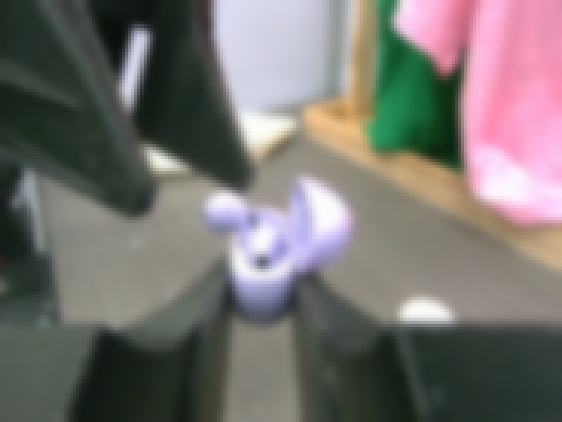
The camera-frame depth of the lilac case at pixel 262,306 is 4.4 inches.
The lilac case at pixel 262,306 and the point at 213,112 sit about 3.6 inches from each other.
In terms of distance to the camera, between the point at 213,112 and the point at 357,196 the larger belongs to the point at 357,196.
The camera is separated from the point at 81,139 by 4.2 inches.
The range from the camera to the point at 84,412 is 1.3 inches.
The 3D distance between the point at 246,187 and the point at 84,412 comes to 5.3 inches.
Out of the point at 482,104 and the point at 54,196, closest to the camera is the point at 482,104.
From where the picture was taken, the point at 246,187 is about 6.5 inches away.
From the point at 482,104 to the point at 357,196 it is 8.1 inches.
